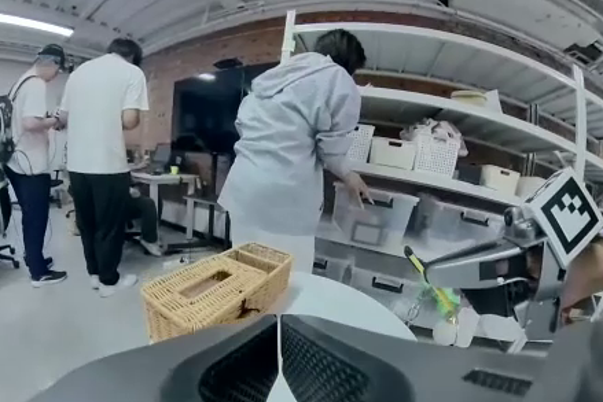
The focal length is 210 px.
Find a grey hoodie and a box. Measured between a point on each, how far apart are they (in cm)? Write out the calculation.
Grey hoodie: at (300, 113), depth ≈ 61.9 cm
Box: at (388, 151), depth ≈ 102.6 cm
Offset in the image plane ≈ 52.2 cm
Depth offset = 102.6 − 61.9 = 40.7 cm
Total distance = √(offset in the image plane² + depth offset²) = √(52.2² + 40.7²) = 66.2 cm
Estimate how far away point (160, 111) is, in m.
2.463
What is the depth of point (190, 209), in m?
2.245
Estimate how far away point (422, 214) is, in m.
1.312
